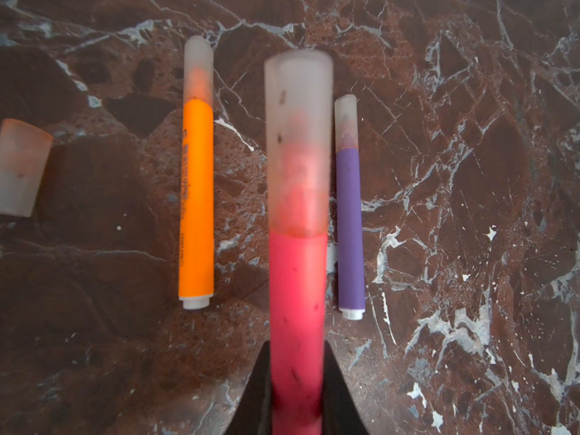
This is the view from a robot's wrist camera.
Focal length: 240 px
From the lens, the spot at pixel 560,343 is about 21cm away.
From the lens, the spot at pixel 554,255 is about 23cm away.
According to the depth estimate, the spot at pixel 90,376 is 11cm from the camera.
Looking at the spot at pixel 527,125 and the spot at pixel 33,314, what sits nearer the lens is the spot at pixel 33,314.
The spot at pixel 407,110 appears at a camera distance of 20cm.
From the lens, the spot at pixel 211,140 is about 13cm away.
